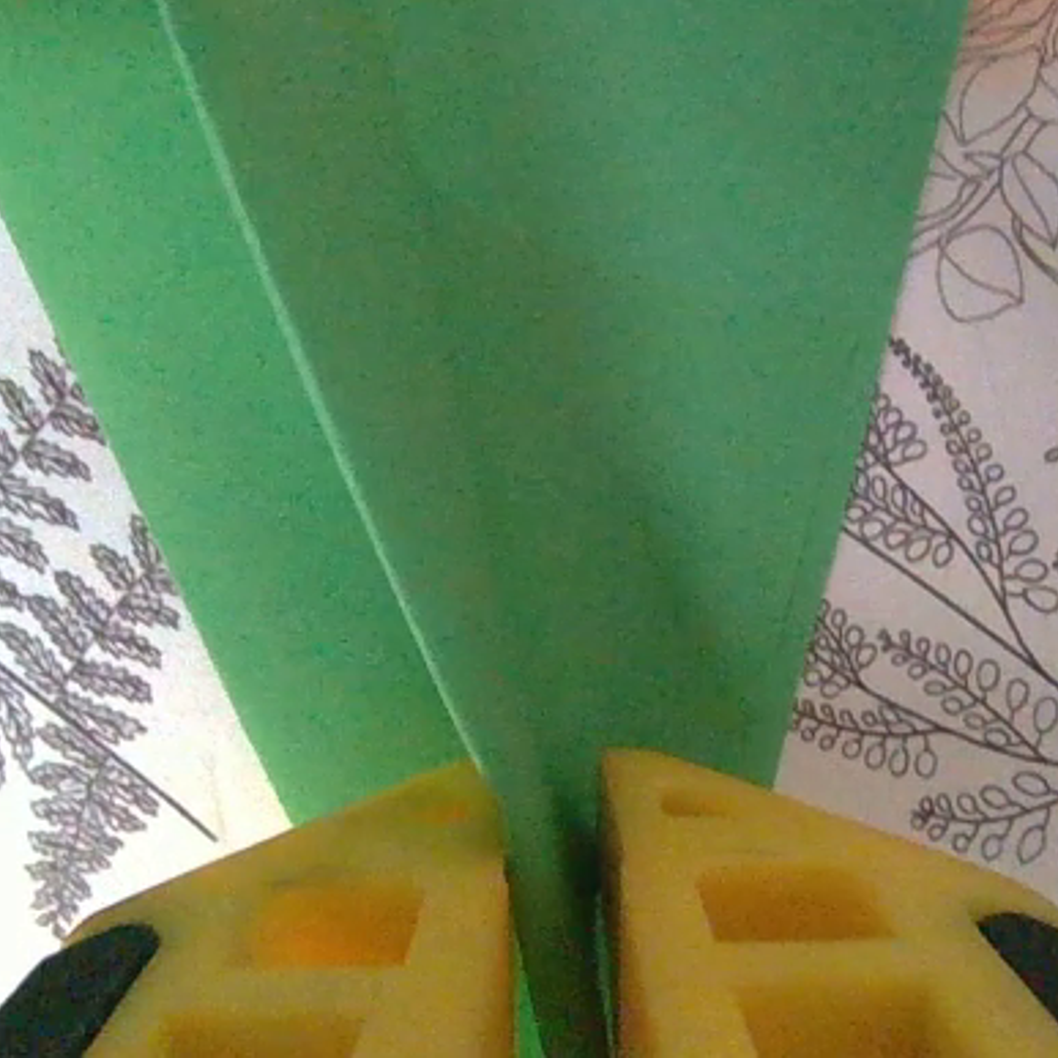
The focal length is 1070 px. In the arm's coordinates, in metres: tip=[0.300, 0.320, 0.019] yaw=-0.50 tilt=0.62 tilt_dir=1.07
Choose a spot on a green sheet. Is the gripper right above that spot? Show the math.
Green sheet: pixel (561, 39)
Going straight down, the gripper lands at: (562, 807)
Error right in the image ≈ 0.001 m
Error up in the image ≈ 0.070 m
Image right, in the arm's axes = (cos(yaw), sin(yaw)) = (cos(-0.50), sin(-0.50)) = (0.878, -0.479)
Image up, in the arm's axes = (-sin(yaw), cos(yaw)) = (0.479, 0.878)
Move = error right × image right + error up × image up = 0.001 × (0.878, -0.479) + 0.070 × (0.479, 0.878) = (0.034, 0.061) m
Target = tip + move = (0.300, 0.320) + (0.034, 0.061) = (0.334, 0.381) m
Length of the move = √(0.034² + 0.061²) = 0.070 m
Lined up (within 0.02 m)? 0.070 ≥ 0.02, so no
